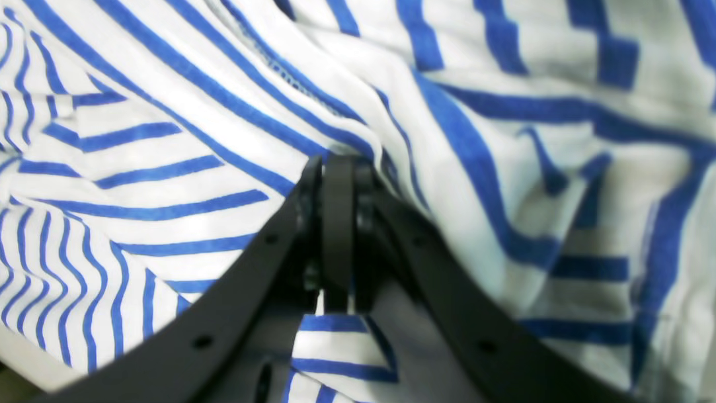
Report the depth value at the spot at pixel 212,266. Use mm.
157mm from the camera.

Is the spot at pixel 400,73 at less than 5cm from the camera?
no

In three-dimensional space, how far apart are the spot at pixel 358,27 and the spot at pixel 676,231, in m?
That's roughly 0.106m.

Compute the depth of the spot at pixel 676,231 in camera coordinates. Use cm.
That's 9.9cm.

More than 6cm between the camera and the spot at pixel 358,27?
yes

